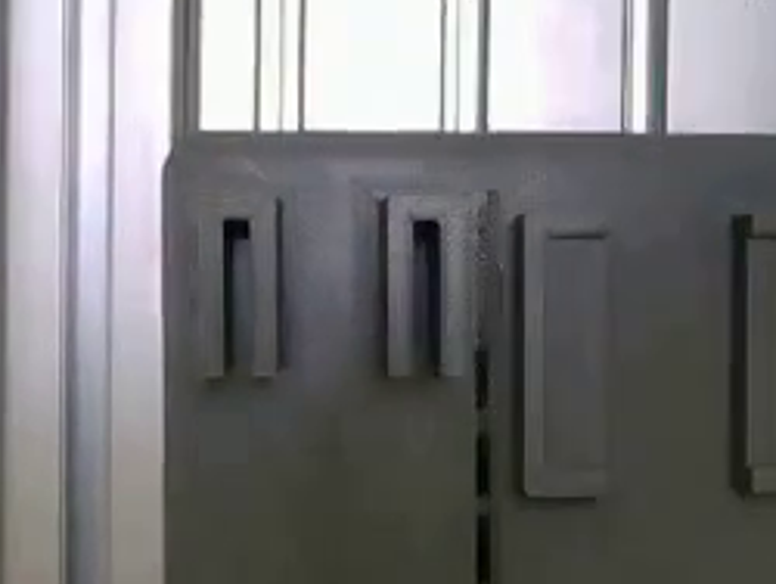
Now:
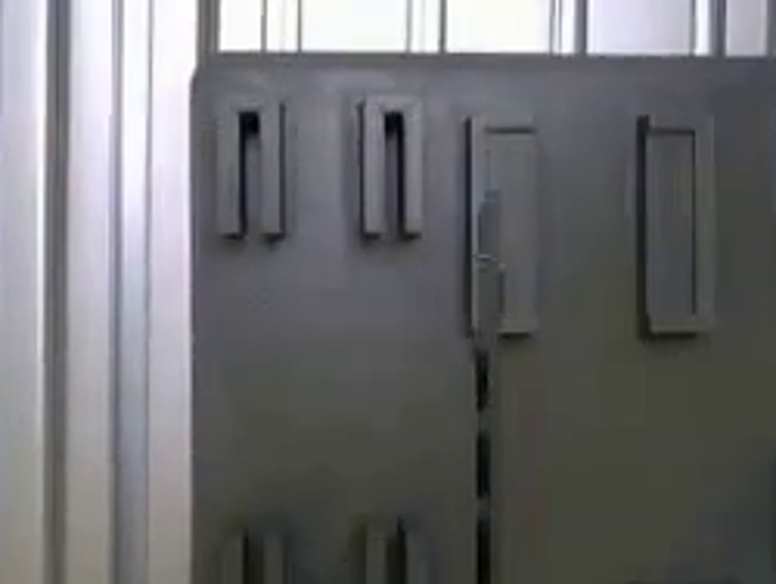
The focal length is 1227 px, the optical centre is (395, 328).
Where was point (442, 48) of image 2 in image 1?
[483, 119]
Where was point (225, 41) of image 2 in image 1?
[206, 115]
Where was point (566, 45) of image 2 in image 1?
[639, 115]
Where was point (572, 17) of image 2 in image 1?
[646, 79]
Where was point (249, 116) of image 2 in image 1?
[237, 222]
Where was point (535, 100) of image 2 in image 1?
[606, 196]
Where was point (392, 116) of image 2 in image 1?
[424, 223]
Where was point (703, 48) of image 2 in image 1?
out of view
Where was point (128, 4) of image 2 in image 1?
[83, 69]
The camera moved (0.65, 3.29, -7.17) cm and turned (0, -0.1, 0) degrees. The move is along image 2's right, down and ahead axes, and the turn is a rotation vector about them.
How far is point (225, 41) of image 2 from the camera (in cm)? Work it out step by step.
Match in image 1: (206, 115)
Lens distortion: small
With the camera's turn undone = (206, 115) rotated by (0, 0.1, 0) degrees = (208, 115)
Disparity in y = 115 - 41 = 74 px
Pixels from centre = 115 - 328 = -213 px
Depth = (focal length × move down - pixels from centre × move ahead) / disparity = (1227 × 3.29 - (-213) × (-7.17)) / 74 = (4036.83 - 1527.21) / 74 = 2509.62 / 74 = 33.9 cm
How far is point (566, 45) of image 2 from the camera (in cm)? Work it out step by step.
Match in image 1: (639, 115)
Lens distortion: small
With the camera's turn undone = (639, 115) rotated by (0, 0.1, 0) degrees = (641, 115)
Disparity in x = 641 - 566 = 75 px
Pixels from centre = 641 - 395 = 246 px
Depth = (focal length × move right - pixels from centre × move ahead) / disparity = (1227 × 0.65 - 246 × (-7.17)) / 75 = (797.55 - (-1763.82)) / 75 = 2561.37 / 75 = 34.2 cm
